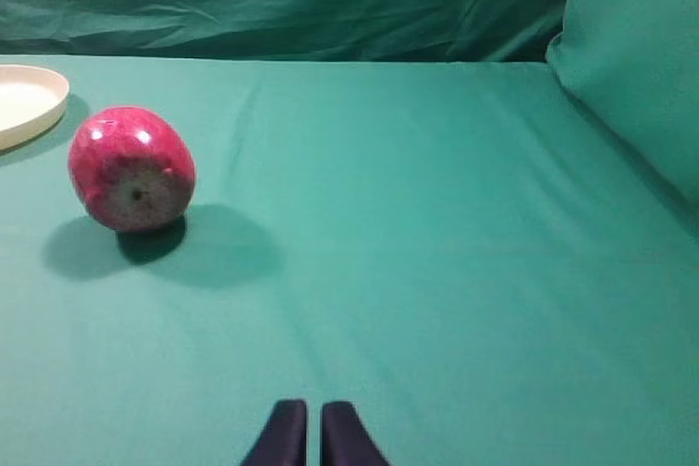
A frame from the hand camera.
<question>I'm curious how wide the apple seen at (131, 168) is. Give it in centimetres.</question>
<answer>7.4cm</answer>
